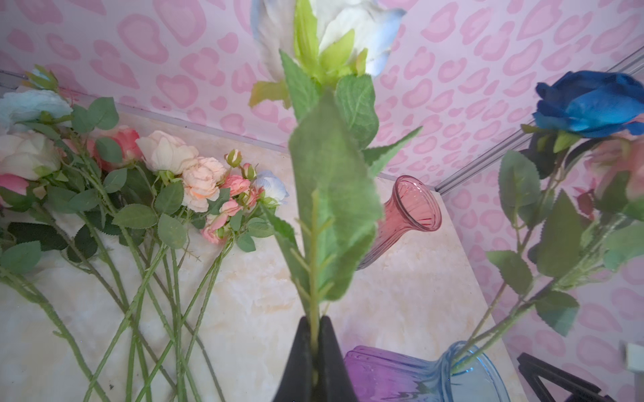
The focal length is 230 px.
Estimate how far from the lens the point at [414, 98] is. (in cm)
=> 55.0 cm
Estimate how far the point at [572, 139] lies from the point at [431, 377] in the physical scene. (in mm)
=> 254 mm
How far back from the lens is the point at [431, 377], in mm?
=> 249 mm
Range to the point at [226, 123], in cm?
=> 53.7 cm
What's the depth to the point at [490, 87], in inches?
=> 21.5 in
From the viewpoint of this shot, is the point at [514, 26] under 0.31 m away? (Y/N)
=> N
